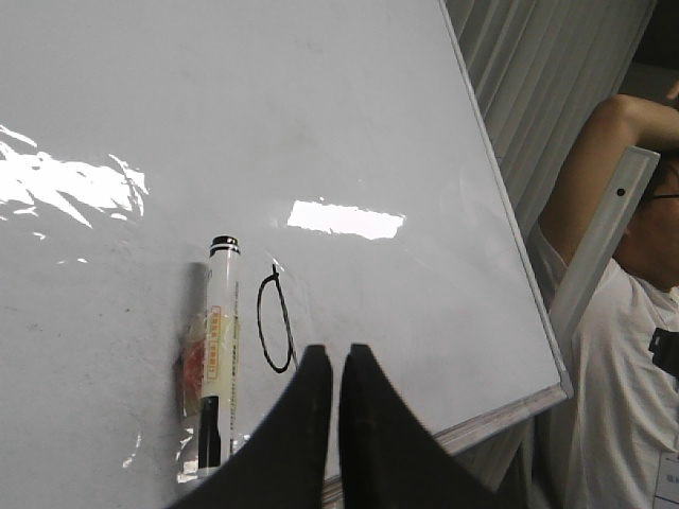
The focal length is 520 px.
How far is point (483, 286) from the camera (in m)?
0.55
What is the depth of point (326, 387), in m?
0.09
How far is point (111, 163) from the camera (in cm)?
24.7
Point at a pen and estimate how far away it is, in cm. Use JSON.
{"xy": [218, 338], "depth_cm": 23.6}
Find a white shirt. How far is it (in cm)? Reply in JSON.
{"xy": [625, 318], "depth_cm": 80.9}
